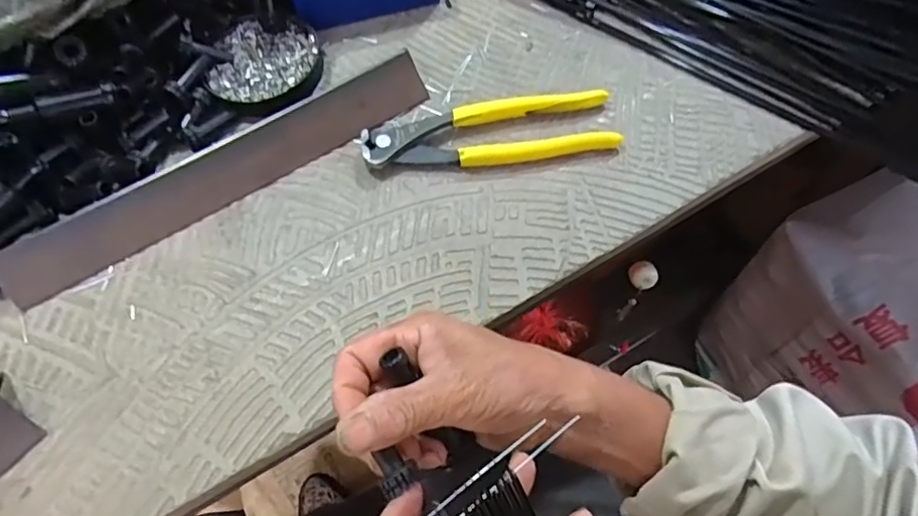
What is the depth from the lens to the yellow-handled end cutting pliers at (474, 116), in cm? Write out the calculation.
Edges: (368, 165), (618, 134)
Real span across the view ≈ 16.5 cm
Apparent span = √((618 − 368)² + (165 − 134)²) = 252 px
Focal length ≈ 570 px
Distance from the camera = focal length × real span ÷ apparent span = 570 × 16.5 ÷ 252 = 37.3 cm
